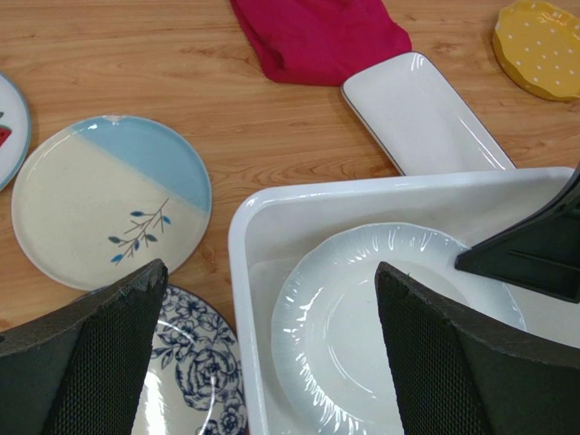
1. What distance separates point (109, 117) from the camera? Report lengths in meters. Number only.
0.451
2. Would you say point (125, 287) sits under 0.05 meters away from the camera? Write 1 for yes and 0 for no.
0
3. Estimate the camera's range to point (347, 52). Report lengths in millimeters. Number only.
537
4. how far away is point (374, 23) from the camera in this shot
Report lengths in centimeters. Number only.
56.3
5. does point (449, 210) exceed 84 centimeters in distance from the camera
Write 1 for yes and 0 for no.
0
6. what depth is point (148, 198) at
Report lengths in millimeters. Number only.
435
